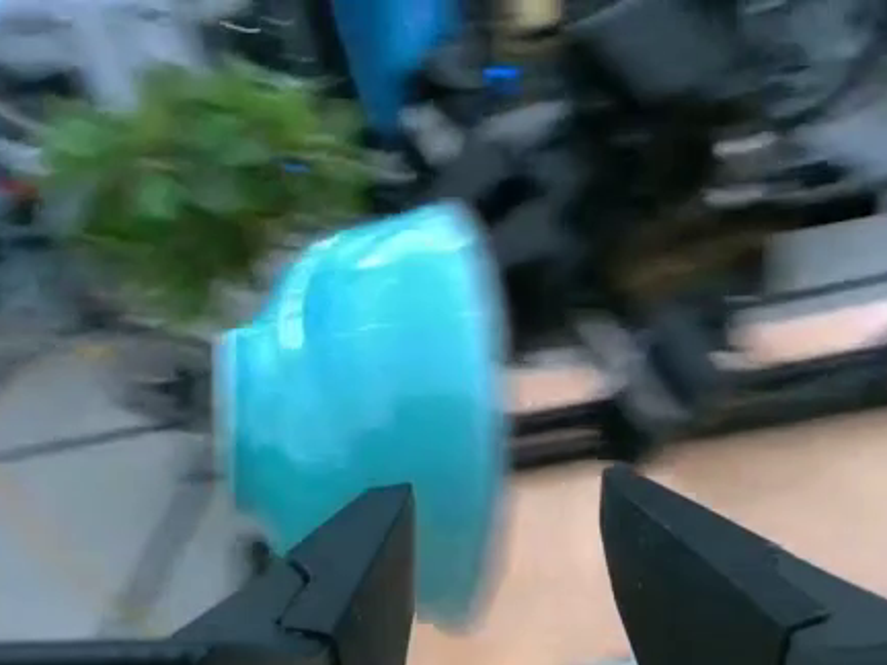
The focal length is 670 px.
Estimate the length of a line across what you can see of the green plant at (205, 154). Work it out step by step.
Physical span: about 15.1 cm
Endpoints: (173, 69), (256, 286)
Span in the image = sqrt((256 - 173)^2 + (286 - 69)^2) = 232 px
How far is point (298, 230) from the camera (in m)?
0.458
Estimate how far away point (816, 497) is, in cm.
50.7
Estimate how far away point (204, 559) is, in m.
2.046
